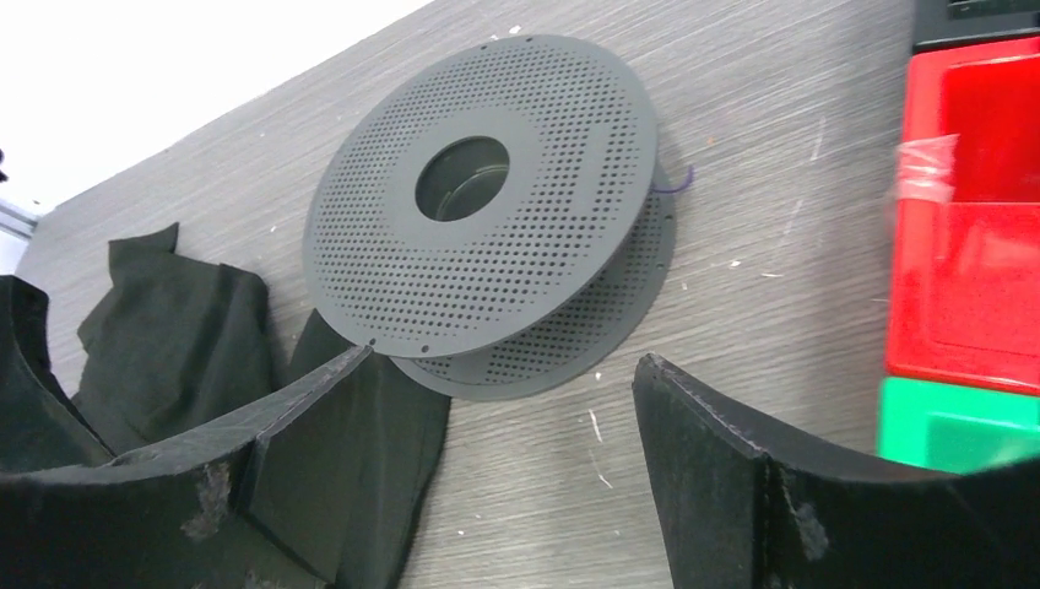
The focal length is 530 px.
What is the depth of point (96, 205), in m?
0.652
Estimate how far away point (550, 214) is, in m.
0.238
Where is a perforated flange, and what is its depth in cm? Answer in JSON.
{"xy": [442, 264], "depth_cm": 25.0}
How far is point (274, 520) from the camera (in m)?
0.089
